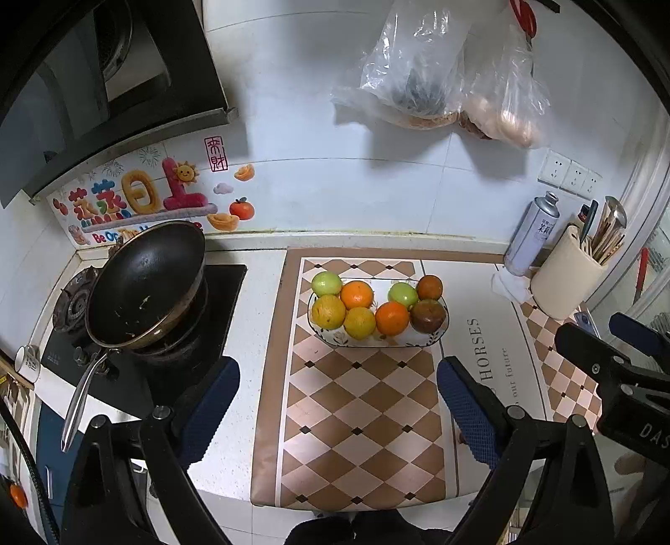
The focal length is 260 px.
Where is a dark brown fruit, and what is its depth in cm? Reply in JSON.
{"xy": [426, 315], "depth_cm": 43.4}
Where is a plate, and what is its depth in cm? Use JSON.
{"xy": [336, 337], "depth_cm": 46.2}
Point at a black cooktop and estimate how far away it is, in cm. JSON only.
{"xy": [143, 385], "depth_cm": 38.2}
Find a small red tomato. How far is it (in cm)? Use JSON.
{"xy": [240, 208], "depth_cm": 54.9}
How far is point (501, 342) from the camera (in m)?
0.457
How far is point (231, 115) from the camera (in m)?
0.326
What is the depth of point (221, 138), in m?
0.409
